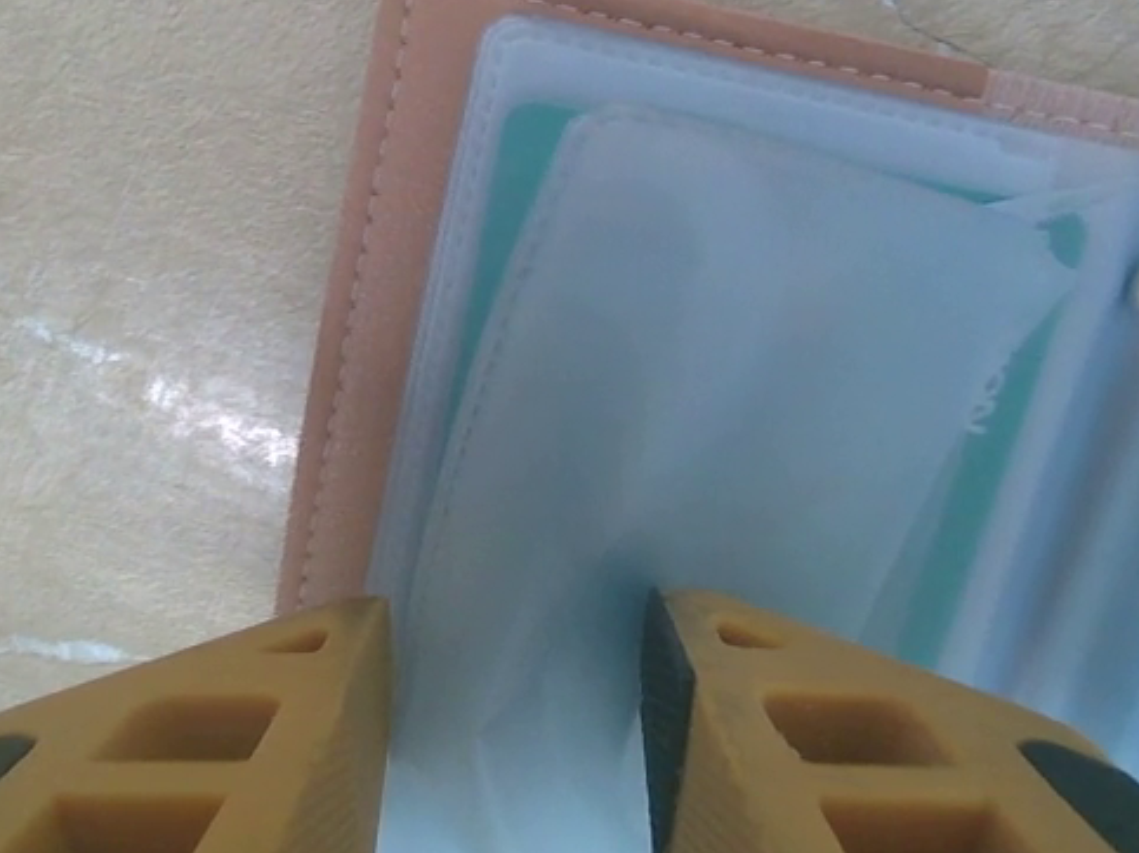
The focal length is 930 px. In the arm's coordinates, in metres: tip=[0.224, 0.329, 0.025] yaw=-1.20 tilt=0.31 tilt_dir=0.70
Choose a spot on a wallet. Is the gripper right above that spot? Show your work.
Wallet: at (350, 331)
Spot straight below the gripper: (532, 597)
Offset right in the picture ≈ -0.021 m
Offset up in the picture ≈ 0.029 m
Picture right, in the arm's axes = (cos(yaw), sin(yaw)) = (cos(-1.20), sin(-1.20)) = (0.362, -0.932)
Picture up, in the arm's axes = (-sin(yaw), cos(yaw)) = (0.932, 0.362)
Move = offset right * picture right + offset up * picture up = -0.021 * (0.362, -0.932) + 0.029 * (0.932, 0.362) = (0.019, 0.030) m
New position = tip + move = (0.224, 0.329) + (0.019, 0.030) = (0.243, 0.359) m
Distance to move = sqrt(0.019^2 + 0.030^2) = 0.036 m
Lined up (within 0.02 m)? 0.036 >= 0.02, so no
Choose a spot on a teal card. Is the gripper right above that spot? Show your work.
Teal card: at (524, 187)
Spot straight below the gripper: (532, 597)
Offset right in the picture ≈ -0.001 m
Offset up in the picture ≈ 0.044 m
Picture right, in the arm's axes = (cos(yaw), sin(yaw)) = (cos(-1.20), sin(-1.20)) = (0.362, -0.932)
Picture up, in the arm's axes = (-sin(yaw), cos(yaw)) = (0.932, 0.362)
Move = offset right * picture right + offset up * picture up = -0.001 * (0.362, -0.932) + 0.044 * (0.932, 0.362) = (0.041, 0.017) m
New position = tip + move = (0.224, 0.329) + (0.041, 0.017) = (0.265, 0.346) m
Distance to move = sqrt(0.041^2 + 0.017^2) = 0.044 m
Lined up (within 0.02 m)? 0.044 >= 0.02, so no
